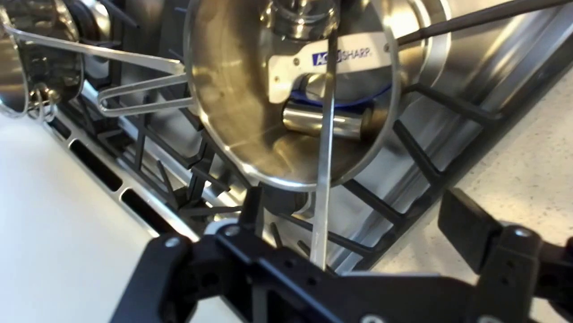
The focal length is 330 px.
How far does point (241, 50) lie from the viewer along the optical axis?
312 millimetres

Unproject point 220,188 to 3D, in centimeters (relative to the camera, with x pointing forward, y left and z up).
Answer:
(53.7, 11.1, -4.3)

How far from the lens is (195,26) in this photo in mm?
252

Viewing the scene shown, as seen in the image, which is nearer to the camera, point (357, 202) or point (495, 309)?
point (495, 309)

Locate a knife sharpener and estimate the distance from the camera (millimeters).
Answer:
(361,61), 285 millimeters

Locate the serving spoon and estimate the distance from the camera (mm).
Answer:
(326, 153), 242 mm

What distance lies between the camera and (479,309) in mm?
73

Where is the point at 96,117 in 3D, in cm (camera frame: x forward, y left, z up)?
(63.1, 36.9, 8.6)

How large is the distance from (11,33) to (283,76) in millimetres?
427

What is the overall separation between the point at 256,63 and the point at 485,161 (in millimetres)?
248

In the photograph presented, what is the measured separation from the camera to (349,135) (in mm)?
297

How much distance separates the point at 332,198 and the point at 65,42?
43.5 cm

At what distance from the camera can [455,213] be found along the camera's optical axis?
0.146 meters

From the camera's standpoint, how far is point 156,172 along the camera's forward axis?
593 mm

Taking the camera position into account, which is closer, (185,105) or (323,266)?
(323,266)

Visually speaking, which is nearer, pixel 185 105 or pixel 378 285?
pixel 378 285

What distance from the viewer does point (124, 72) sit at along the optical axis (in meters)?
0.570

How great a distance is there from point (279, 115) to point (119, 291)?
41.5 cm

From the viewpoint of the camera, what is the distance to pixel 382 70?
0.979 ft
